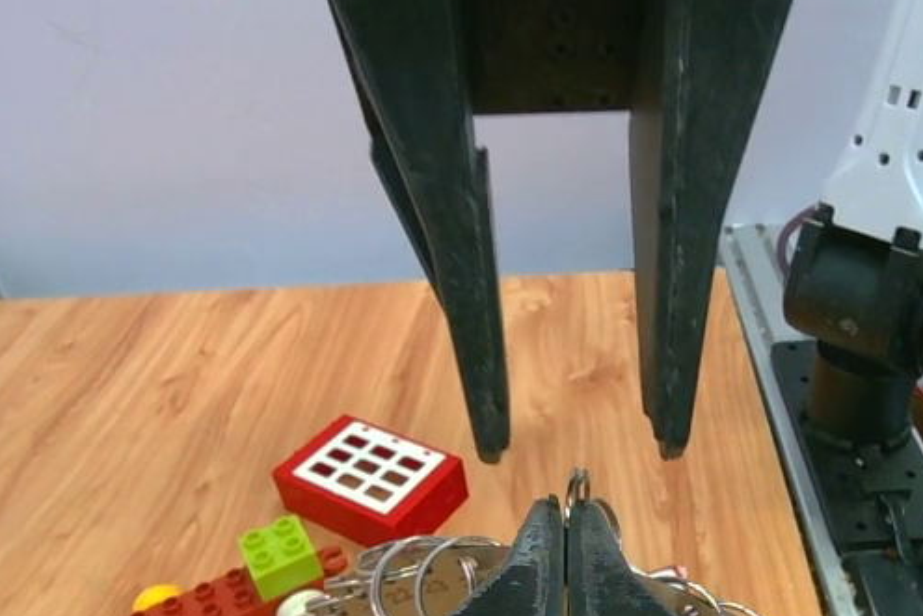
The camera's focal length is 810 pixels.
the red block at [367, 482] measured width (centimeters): 7
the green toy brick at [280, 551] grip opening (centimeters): 3
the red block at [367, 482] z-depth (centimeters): 46
